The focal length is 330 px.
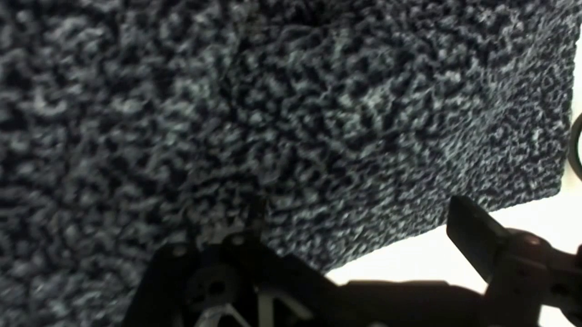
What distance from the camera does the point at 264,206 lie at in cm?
13.9

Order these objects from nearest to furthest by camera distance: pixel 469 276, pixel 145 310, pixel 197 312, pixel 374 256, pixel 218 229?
pixel 145 310 < pixel 197 312 < pixel 218 229 < pixel 374 256 < pixel 469 276

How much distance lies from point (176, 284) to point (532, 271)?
9.8 centimetres

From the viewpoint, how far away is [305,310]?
0.262 feet

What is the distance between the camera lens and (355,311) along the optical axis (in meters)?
0.075

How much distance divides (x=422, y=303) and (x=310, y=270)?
0.100 ft

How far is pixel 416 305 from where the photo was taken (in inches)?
3.46

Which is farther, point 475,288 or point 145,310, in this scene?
point 475,288

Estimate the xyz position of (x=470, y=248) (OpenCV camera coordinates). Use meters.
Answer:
(0.074, 0.035, 0.138)

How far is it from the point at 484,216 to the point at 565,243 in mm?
440

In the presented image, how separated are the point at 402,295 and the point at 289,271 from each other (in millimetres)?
32

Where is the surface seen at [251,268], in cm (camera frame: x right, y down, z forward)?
(-1.2, 3.1, 9.9)

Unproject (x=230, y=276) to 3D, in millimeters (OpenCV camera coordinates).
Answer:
(-21, 38, 112)

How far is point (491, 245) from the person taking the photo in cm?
12.5

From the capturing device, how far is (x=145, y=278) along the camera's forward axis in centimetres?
9.6

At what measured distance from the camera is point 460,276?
0.392m

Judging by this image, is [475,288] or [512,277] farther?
[475,288]

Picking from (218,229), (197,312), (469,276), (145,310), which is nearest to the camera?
(145,310)

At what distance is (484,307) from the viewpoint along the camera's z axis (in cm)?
7.8

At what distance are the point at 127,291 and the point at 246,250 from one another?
2.79 inches

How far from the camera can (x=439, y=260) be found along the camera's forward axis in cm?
38.0

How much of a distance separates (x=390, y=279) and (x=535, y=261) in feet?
0.916
